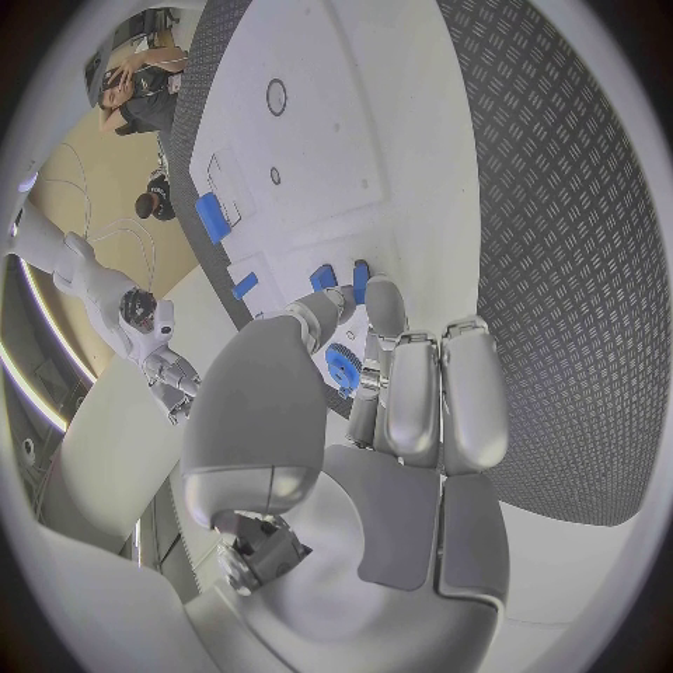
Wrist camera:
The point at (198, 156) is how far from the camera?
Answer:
roughly 0.194 meters
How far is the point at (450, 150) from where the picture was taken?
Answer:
roughly 0.069 meters
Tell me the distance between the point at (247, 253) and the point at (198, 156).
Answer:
roughly 0.160 meters
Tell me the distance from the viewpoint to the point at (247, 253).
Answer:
roughly 0.246 meters
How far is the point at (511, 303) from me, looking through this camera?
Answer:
roughly 0.095 meters
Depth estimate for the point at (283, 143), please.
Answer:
roughly 0.111 meters
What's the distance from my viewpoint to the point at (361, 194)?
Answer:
roughly 0.105 meters
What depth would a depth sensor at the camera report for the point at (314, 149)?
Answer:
roughly 0.102 meters
